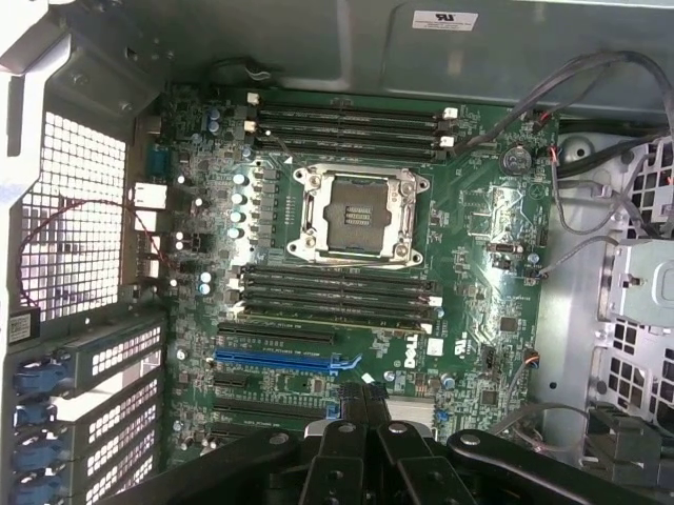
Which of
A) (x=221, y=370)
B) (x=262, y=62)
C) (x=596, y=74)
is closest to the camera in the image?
(x=596, y=74)

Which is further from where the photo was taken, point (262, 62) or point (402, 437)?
point (262, 62)

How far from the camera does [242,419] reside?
33.1cm

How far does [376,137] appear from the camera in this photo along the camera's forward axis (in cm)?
31.4

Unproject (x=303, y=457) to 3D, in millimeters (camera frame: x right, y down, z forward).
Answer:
(-8, 48, 99)

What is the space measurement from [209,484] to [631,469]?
0.954 feet

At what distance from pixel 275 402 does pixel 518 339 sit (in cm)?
19.6

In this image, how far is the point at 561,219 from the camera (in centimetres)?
31.1

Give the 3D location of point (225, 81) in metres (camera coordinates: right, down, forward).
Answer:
(-0.084, -0.134, 0.313)

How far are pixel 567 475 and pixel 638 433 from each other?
0.234 metres

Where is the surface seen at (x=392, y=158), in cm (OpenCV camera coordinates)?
(4.3, -7.5, 31.4)

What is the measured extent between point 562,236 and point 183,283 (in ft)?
0.978

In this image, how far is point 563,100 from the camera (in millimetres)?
293

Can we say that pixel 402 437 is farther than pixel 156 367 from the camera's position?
No

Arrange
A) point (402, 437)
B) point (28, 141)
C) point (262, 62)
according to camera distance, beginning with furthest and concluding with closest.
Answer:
point (262, 62), point (28, 141), point (402, 437)

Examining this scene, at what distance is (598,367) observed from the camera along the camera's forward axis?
0.329m

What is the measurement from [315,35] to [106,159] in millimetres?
155

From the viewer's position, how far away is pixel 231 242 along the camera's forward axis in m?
0.325

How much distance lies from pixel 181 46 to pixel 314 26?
0.309 ft

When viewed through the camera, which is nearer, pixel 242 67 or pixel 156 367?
pixel 242 67

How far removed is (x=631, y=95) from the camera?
273 mm

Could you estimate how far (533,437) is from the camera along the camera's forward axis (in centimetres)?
31.7

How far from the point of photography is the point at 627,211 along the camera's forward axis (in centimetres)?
31.6
